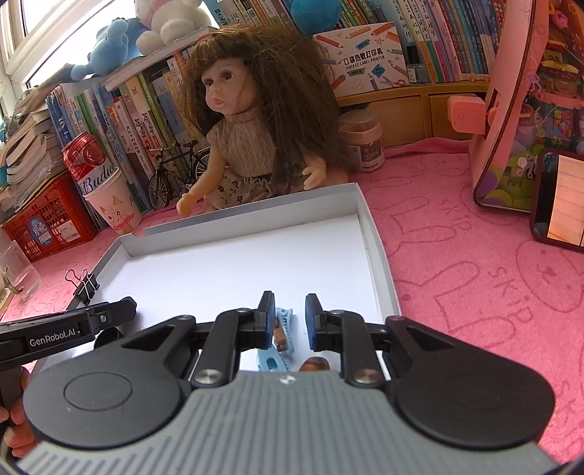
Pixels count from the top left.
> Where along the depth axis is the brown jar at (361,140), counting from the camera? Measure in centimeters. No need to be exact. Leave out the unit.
31
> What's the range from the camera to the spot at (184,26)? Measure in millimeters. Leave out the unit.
308
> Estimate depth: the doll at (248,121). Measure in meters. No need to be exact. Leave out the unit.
0.28
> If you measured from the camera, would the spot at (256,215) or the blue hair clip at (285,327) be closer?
blue hair clip at (285,327)
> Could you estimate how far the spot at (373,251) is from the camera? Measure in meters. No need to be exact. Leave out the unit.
0.19
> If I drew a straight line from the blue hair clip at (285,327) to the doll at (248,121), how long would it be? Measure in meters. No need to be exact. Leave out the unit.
0.22
